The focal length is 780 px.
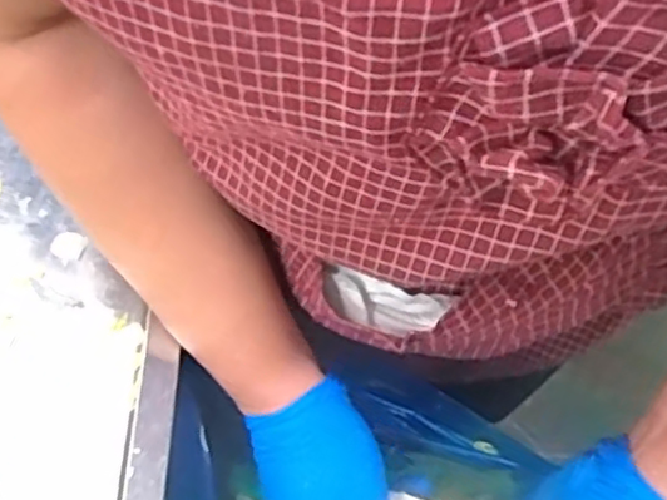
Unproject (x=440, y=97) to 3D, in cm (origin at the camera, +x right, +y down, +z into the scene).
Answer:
(2.6, -3.9, 21.6)

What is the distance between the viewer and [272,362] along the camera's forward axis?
1.266 feet

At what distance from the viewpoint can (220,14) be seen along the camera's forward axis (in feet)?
0.666

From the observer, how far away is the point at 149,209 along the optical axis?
0.353m

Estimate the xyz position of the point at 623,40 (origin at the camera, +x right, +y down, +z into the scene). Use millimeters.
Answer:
(63, -47, 200)

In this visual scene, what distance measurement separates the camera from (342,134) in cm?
23.5

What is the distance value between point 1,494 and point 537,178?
0.959ft

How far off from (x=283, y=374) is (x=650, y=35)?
0.238 meters

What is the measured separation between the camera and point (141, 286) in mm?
375

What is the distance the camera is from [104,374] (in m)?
0.404

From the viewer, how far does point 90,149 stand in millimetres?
335

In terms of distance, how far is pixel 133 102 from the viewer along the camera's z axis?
0.335m

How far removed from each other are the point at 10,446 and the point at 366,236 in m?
0.216

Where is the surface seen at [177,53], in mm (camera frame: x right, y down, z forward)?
(-45, -56, 221)

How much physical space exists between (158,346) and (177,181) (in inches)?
3.69

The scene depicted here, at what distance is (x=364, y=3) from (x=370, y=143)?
0.055 meters

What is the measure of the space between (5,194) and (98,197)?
0.146 m

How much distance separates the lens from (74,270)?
437mm
